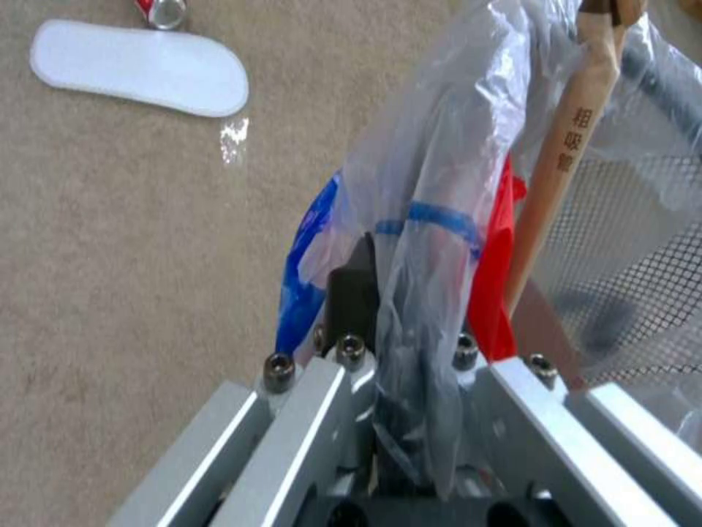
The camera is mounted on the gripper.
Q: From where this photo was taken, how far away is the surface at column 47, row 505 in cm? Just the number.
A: 35.2
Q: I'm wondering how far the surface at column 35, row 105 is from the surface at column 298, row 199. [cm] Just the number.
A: 34.7
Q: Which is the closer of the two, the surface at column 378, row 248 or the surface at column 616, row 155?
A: surface at column 378, row 248
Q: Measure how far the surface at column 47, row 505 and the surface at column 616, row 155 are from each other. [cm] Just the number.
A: 50.7
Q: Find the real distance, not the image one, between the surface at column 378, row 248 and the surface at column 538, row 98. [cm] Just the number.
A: 6.2
